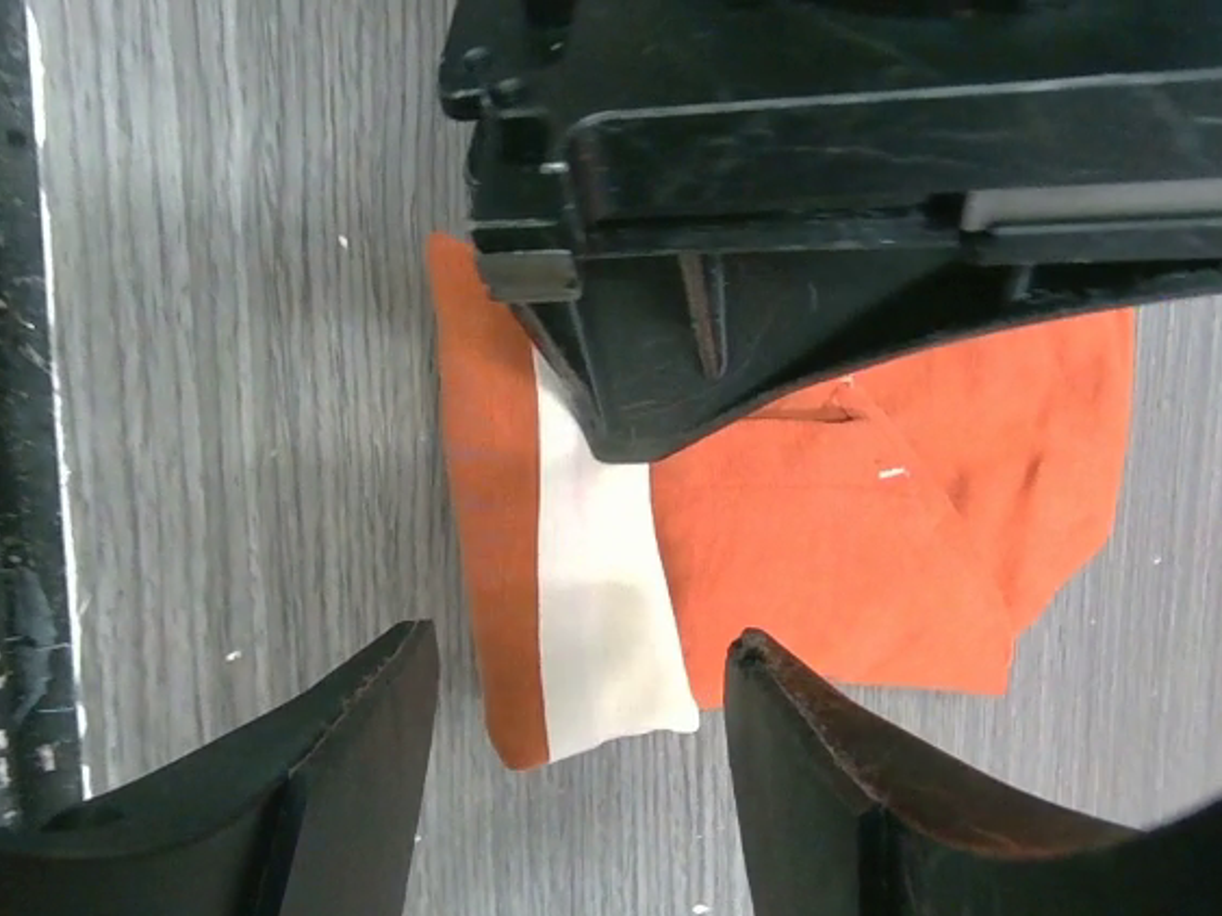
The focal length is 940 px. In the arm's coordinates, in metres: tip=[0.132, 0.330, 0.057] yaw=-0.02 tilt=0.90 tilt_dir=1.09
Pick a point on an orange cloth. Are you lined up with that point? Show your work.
Orange cloth: at (882, 519)
Going straight down, the gripper lands at: (537, 632)
Offset right in the image ≈ 0.093 m
Offset up in the image ≈ 0.015 m
Image right, in the arm's axes = (cos(yaw), sin(yaw)) = (cos(-0.02), sin(-0.02)) = (1.000, -0.020)
Image up, in the arm's axes = (-sin(yaw), cos(yaw)) = (0.020, 1.000)
Move = offset right × image right + offset up × image up = 0.093 × (1.000, -0.020) + 0.015 × (0.020, 1.000) = (0.093, 0.013) m
Goal = tip + move = (0.132, 0.330) + (0.093, 0.013) = (0.225, 0.343) m
Distance to move = √(0.093² + 0.013²) = 0.094 m
Lined up (within 0.02 m)? 0.094 ≥ 0.02, so no
